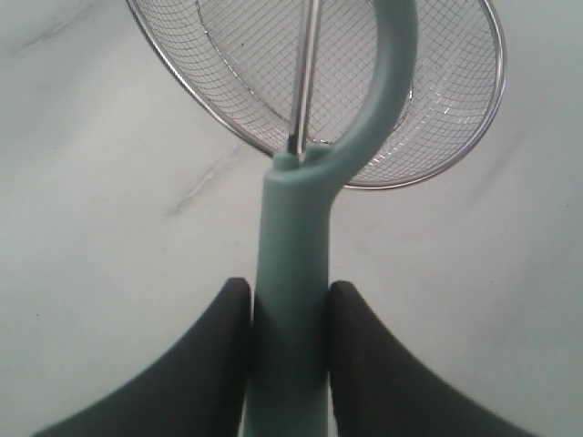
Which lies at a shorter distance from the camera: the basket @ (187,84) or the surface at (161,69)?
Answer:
Going with the basket @ (187,84).
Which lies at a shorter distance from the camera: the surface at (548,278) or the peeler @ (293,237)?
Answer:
Going with the peeler @ (293,237).
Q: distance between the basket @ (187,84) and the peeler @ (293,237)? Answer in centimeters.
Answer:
Approximately 22.4 centimeters.
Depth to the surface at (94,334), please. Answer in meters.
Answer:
0.335 meters or so.
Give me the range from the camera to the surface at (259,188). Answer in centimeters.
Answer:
Estimated at 35.5 centimeters.
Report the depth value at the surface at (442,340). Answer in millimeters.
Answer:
338 millimeters from the camera.
